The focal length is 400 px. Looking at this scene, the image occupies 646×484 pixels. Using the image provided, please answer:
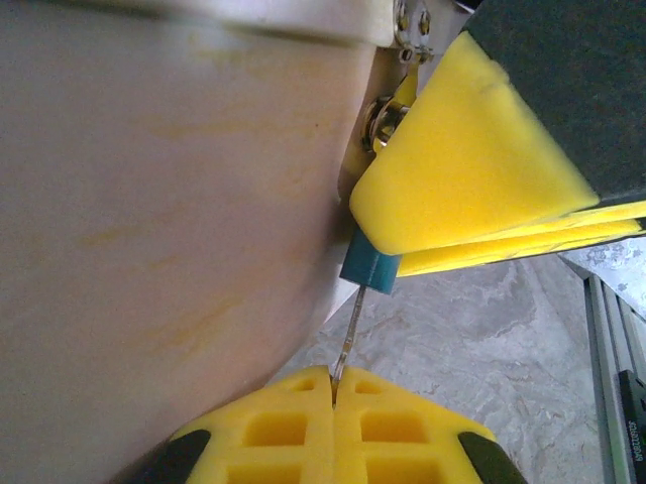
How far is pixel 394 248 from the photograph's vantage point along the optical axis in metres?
0.076

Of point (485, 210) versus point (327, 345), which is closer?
point (485, 210)

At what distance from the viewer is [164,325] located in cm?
5.3

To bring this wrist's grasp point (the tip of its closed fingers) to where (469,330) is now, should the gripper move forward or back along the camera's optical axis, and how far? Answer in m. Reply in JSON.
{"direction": "forward", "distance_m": 0.217}

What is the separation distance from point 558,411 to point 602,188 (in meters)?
0.322

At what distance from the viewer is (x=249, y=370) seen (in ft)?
0.262

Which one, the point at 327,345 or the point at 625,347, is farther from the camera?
the point at 625,347

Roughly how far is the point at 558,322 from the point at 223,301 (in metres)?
0.442

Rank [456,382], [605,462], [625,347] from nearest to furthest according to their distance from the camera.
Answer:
[456,382], [605,462], [625,347]

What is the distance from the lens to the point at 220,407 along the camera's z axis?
72 millimetres

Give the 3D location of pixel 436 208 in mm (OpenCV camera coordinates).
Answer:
(19, -6, 68)

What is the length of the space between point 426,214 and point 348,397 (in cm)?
3.7

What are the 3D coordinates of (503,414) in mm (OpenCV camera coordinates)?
(120, 118, 268)

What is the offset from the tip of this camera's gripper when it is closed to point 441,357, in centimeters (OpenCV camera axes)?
(7.6, 4.4, 17.7)

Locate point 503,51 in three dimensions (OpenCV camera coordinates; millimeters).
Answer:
(27, -30, 61)

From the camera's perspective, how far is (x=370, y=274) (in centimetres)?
8.2

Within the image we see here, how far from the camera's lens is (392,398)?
0.244ft

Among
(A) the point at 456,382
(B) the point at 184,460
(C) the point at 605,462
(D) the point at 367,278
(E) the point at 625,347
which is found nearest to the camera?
(B) the point at 184,460

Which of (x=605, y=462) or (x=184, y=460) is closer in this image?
(x=184, y=460)

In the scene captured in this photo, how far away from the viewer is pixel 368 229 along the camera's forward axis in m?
0.078

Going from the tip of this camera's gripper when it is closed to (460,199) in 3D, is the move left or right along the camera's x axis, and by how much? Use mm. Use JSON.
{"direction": "right", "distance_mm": 21}

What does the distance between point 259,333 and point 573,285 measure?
54.8 centimetres

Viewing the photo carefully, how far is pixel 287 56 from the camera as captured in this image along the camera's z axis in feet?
0.177

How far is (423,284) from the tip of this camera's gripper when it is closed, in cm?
23.4

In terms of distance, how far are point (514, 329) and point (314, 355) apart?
0.223 m

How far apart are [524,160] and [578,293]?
0.537 m

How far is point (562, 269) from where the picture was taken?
1.714 feet
